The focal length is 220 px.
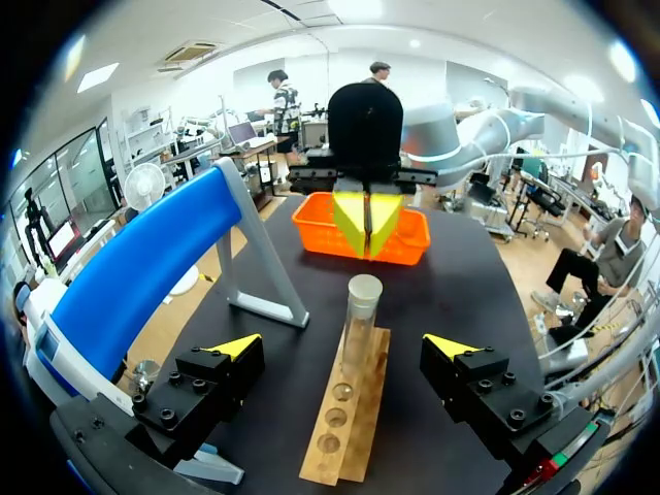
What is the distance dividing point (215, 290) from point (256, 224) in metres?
0.259

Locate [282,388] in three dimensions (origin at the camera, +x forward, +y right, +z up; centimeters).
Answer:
(27.1, -8.5, -19.0)

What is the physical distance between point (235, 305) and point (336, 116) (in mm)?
368

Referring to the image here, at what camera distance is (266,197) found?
2494 mm

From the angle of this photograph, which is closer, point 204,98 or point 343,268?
point 343,268

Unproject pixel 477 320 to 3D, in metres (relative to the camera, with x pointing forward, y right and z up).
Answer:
(0.352, 0.266, -0.120)

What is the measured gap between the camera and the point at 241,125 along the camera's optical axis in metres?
1.791

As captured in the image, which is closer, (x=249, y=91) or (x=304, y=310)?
(x=304, y=310)

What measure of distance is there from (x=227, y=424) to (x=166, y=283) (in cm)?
22.9

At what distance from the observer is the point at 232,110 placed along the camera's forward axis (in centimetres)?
240.2

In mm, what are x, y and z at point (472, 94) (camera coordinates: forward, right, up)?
(3199, 2980, 3695)

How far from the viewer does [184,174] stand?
10.099ft

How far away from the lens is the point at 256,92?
162.11 inches

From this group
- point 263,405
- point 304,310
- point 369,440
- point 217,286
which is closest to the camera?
point 369,440

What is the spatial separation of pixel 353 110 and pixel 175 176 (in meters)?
4.293

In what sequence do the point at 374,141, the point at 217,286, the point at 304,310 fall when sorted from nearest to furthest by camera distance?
1. the point at 374,141
2. the point at 304,310
3. the point at 217,286

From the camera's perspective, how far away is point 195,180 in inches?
6.73

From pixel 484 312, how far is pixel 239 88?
260.86 inches

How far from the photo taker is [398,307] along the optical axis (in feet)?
1.268

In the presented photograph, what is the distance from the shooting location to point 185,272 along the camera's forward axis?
0.164 meters

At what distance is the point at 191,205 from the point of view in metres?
0.166

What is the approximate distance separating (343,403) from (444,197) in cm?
265.4

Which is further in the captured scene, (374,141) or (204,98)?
(204,98)
